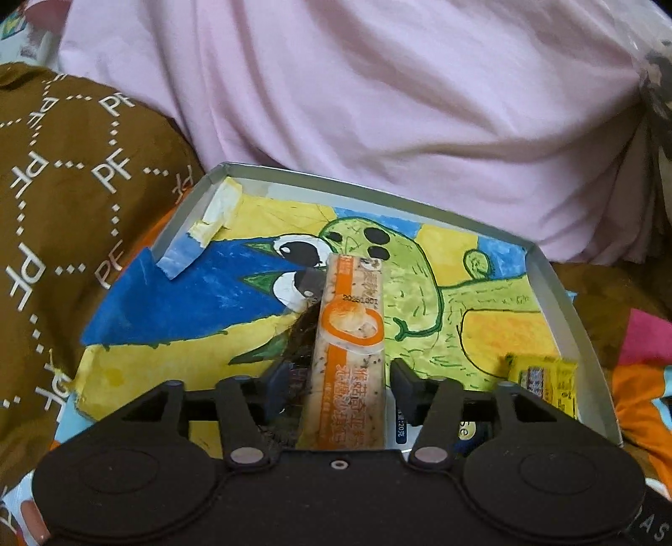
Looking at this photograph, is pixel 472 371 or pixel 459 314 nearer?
pixel 472 371

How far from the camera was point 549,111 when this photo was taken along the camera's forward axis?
0.813ft

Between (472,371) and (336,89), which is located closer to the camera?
(472,371)

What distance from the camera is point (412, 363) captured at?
204 mm

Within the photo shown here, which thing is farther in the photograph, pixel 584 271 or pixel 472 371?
pixel 584 271

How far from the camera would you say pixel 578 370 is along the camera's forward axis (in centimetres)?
21.5

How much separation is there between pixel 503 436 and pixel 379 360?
0.300 ft

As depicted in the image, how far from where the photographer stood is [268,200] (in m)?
0.288

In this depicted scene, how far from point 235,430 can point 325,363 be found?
0.259 feet

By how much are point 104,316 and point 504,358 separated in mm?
276

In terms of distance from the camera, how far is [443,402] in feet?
0.278

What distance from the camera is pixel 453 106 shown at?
0.251 meters

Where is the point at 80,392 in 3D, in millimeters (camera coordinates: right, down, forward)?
(-123, 48, 105)

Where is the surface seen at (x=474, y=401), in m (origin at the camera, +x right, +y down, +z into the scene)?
(0.043, 0.036, 0.090)

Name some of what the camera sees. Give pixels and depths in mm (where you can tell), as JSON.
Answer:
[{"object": "shallow grey tray", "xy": [558, 303], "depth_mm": 262}, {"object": "pink sheet", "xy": [378, 105], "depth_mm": 259}, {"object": "brown printed cushion", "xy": [63, 209]}, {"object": "orange snack bar", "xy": [348, 348], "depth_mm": 152}]

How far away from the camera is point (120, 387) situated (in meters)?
0.128

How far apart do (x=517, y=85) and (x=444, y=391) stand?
33.0 centimetres

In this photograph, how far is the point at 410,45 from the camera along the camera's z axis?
224 millimetres
